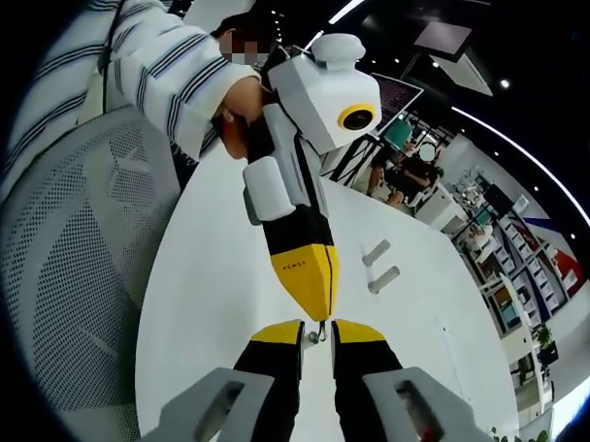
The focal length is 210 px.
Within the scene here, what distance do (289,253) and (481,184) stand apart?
5.956 m

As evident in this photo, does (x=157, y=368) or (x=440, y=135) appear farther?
(x=440, y=135)

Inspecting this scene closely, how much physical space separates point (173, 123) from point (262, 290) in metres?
0.220

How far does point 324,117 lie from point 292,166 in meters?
0.044

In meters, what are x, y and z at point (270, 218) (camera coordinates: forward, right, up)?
(0.102, -0.012, 0.001)

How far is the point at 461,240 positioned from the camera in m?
2.894

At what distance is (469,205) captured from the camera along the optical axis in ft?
9.748

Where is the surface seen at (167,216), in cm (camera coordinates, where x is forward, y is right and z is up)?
(28.5, -20.6, 0.9)

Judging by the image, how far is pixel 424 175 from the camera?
212.0 cm

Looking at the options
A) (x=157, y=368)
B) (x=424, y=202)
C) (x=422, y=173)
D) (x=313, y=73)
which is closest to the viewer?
(x=313, y=73)

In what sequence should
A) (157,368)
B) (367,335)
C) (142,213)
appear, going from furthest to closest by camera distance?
(142,213)
(157,368)
(367,335)

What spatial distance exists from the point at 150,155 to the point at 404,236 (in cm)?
67.8

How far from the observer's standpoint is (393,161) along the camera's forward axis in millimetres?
2345

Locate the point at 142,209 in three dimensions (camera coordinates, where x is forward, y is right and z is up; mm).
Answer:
(230, -216, 18)

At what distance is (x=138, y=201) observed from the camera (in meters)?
0.220

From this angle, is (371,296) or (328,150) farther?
(371,296)

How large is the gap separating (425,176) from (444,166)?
3697mm

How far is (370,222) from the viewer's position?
54.0cm

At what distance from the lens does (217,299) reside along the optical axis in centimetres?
22.1

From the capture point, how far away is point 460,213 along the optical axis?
2.737 metres

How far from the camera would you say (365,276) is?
369 mm

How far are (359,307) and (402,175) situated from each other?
7.595ft
